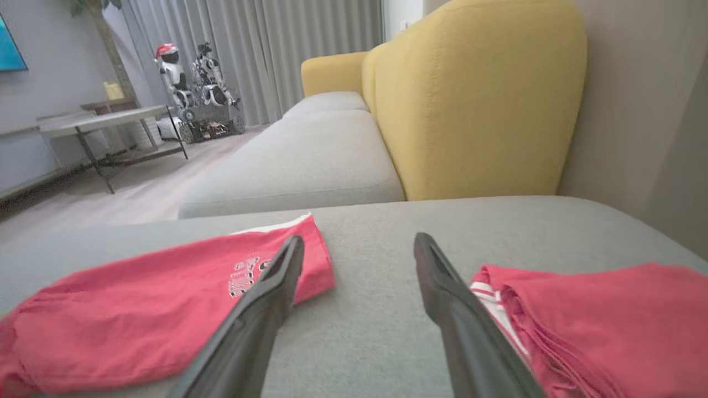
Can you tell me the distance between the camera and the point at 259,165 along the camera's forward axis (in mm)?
720

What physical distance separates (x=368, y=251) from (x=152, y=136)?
135.85 inches

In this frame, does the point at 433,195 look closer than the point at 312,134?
Yes

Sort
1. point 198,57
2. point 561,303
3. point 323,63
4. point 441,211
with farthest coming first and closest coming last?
point 198,57 → point 323,63 → point 441,211 → point 561,303

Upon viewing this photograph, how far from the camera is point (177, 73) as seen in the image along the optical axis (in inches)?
119.34

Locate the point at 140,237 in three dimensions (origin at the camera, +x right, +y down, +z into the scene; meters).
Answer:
(-0.336, 0.026, 0.422)

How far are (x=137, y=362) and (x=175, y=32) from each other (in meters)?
4.16

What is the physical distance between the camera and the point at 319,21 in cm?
306.0

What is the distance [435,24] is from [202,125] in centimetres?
316.6

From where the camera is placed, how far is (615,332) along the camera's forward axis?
174 millimetres

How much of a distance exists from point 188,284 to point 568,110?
64.8 centimetres

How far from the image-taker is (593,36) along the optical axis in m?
0.46

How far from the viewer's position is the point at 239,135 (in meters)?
3.06

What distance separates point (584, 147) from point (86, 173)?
3350 millimetres

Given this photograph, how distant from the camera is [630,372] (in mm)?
149

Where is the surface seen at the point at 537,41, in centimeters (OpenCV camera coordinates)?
(29.8, -29.4, 42.9)

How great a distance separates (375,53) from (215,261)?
1.61m

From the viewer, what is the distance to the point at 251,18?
9.946ft

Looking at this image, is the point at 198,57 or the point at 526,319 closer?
the point at 526,319

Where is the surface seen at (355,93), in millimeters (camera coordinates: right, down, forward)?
(6, -1102, 2341)

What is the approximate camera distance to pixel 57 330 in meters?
0.22

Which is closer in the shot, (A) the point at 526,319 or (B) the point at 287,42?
(A) the point at 526,319

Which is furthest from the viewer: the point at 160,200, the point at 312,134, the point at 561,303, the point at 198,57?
the point at 198,57
